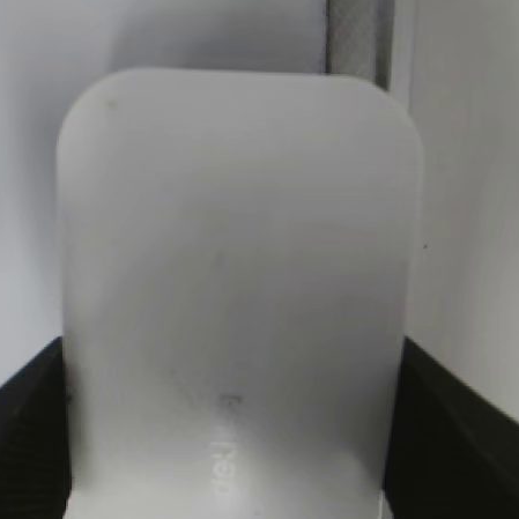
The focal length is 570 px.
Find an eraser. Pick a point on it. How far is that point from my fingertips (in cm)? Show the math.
Where the fingertips would meet: pixel (226, 373), depth ≈ 12.1 cm
Eraser: pixel (234, 299), depth ≈ 10.2 cm
Forward = object depth - fingertip depth = 10.2 - 12.1 = -1.9 cm
Right of the fingertips ≈ 0.2 cm
Down from the fingertips ≈ -1.7 cm
Straight-line distance = sqrt(forward^2 + right^2 + down^2) = sqrt((-1.9)^2 + 0.2^2 + (-1.7)^2) = 2.6 cm
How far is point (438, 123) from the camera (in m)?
0.141
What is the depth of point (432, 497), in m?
0.090
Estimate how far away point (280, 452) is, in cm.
10.9
